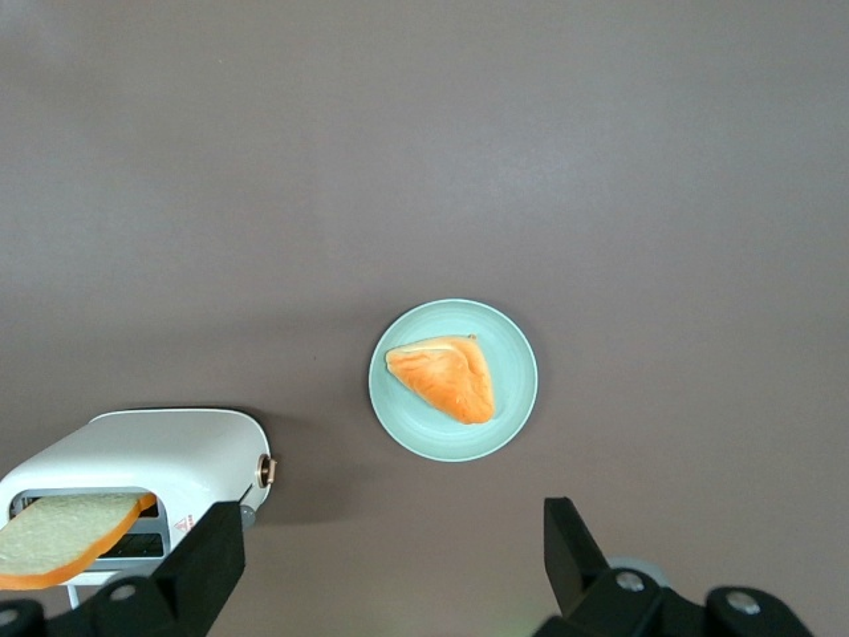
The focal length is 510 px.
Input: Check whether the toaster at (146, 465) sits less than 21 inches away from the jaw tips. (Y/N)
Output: Y.
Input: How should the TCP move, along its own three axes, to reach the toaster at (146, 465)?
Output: 10.4 inches to the left / 5.0 inches down / 12.4 inches forward.
